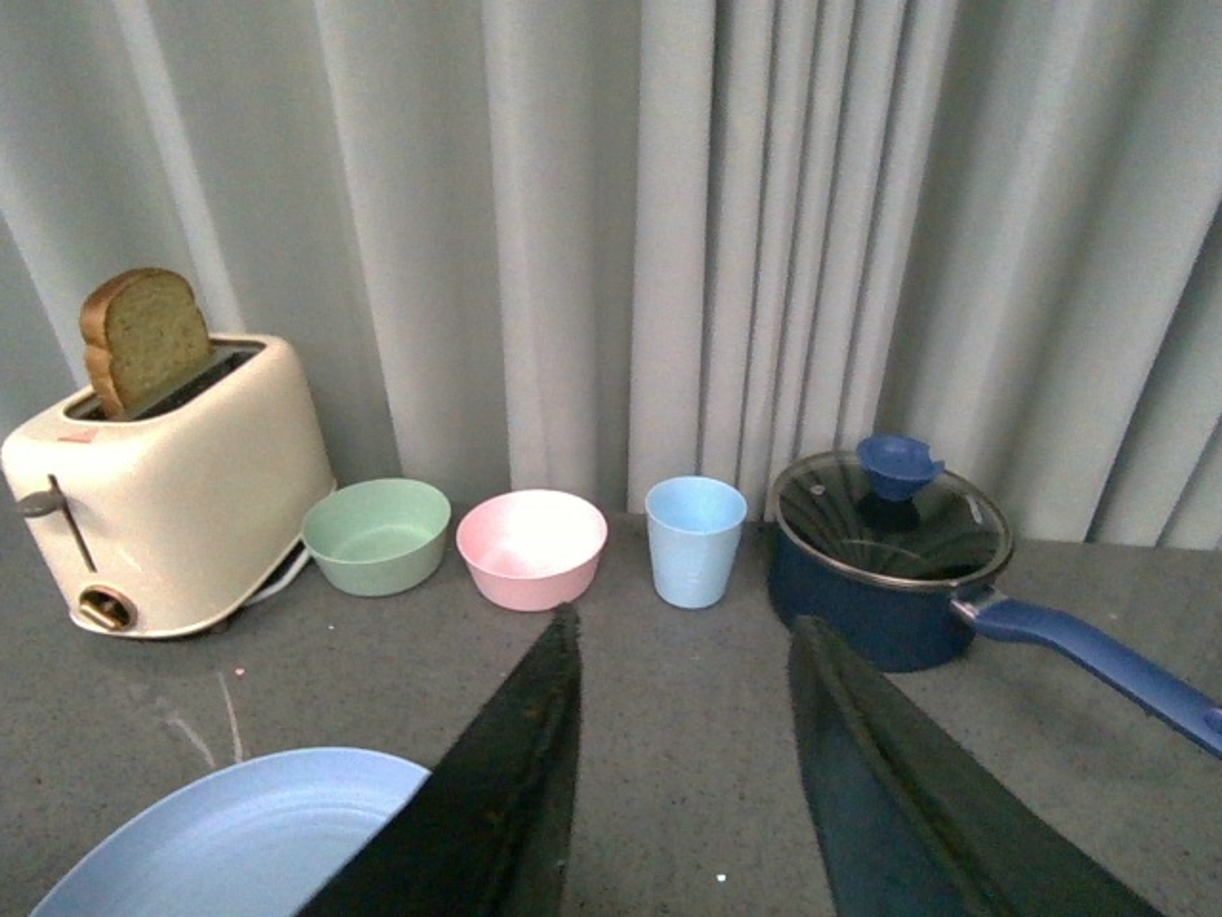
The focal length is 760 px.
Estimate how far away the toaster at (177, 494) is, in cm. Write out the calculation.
Actual size ≈ 21.3 cm
Edge pixels: (42, 551), (319, 436)
Size in pixels = √((319 - 42)² + (551 - 436)²) = 300 px
Distance from the camera = focal length × actual size / size in pixels = 760 × 21.3 / 300 = 54.0 cm
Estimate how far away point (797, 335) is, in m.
0.58
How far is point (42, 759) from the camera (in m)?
0.47
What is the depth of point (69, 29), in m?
0.56
